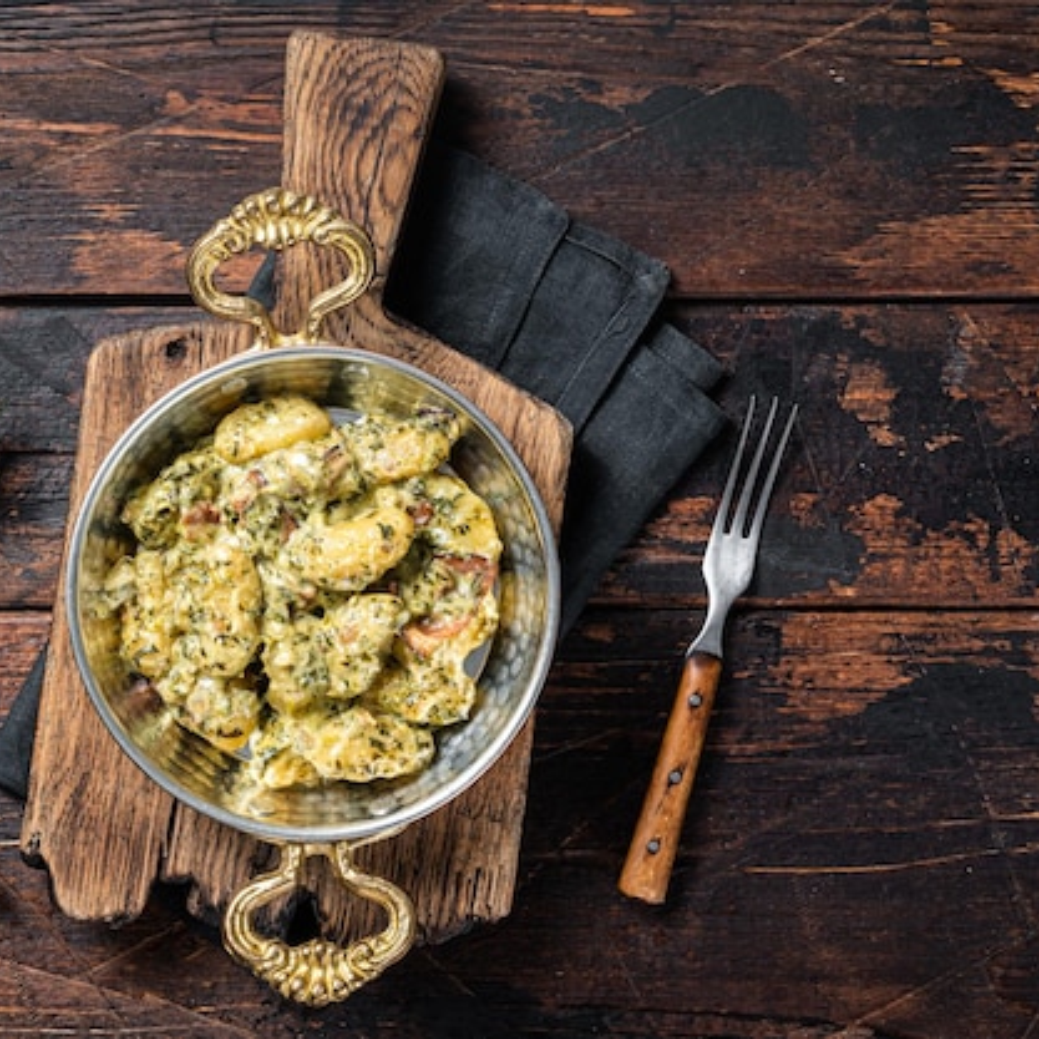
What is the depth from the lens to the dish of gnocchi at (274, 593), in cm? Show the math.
Edge pixels: (96, 593), (502, 593)
True span across the line of sight ≈ 14.6 cm
Span in pixels = 502 − 96 = 406 px
Focal length ≈ 1990 px
Distance from the camera = focal length × true span / span in pixels = 1990 × 14.6 / 406 = 71.6 cm
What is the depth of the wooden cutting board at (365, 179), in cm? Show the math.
Edge pixels: (325, 34), (217, 915)
True span across the line of sight ≈ 34.4 cm
Span in pixels = √((325 − 217)² + (915 − 34)²) = 888 px
Distance from the camera = focal length × true span / span in pixels = 1990 × 34.4 / 888 = 77.1 cm
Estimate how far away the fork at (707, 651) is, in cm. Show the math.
Edge pixels: (774, 398), (637, 900)
True span across the line of sight ≈ 21.2 cm
Span in pixels = √((774 − 637)² + (900 − 398)²) = 520 px
Distance from the camera = focal length × true span / span in pixels = 1990 × 21.2 / 520 = 81.1 cm
